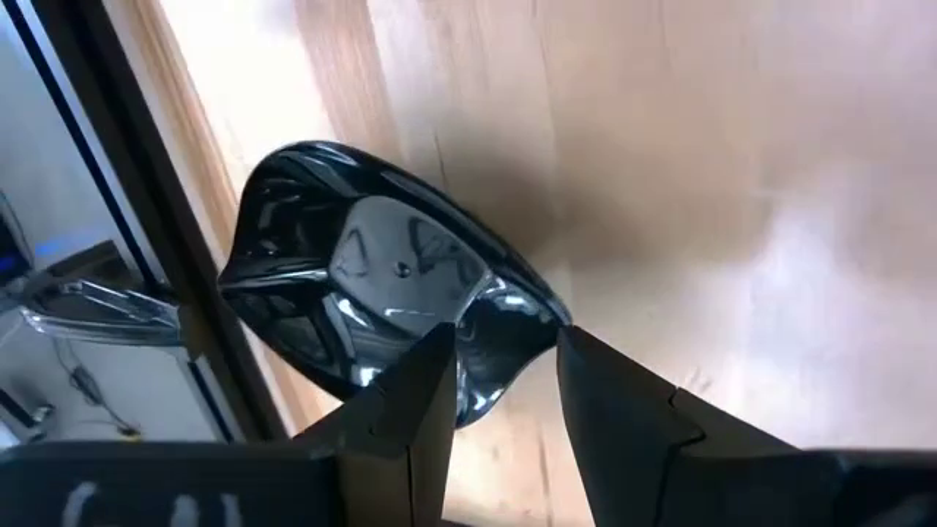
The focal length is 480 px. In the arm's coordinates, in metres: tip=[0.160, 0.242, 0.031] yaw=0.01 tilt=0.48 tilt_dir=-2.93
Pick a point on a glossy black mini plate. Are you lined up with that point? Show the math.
Glossy black mini plate: pixel (366, 306)
Spot straight below the gripper: (524, 337)
Offset right in the picture ~ -0.043 m
Offset up in the picture ~ -0.001 m
Picture right, in the arm's axes = (cos(yaw), sin(yaw)) = (cos(0.01), sin(0.01)) = (1.000, 0.010)
Picture up, in the arm's axes = (-sin(yaw), cos(yaw)) = (-0.010, 1.000)
Move = offset right * picture right + offset up * picture up = -0.043 * (1.000, 0.010) + (-0.001) * (-0.010, 1.000) = (-0.043, -0.001) m
Target = tip + move = (0.160, 0.242) + (-0.043, -0.001) = (0.117, 0.241) m
Distance to move = sqrt((-0.043)**2 + (-0.001)**2) = 0.043 m
Lined up (within 0.02 m)? 0.043 >= 0.02, so no
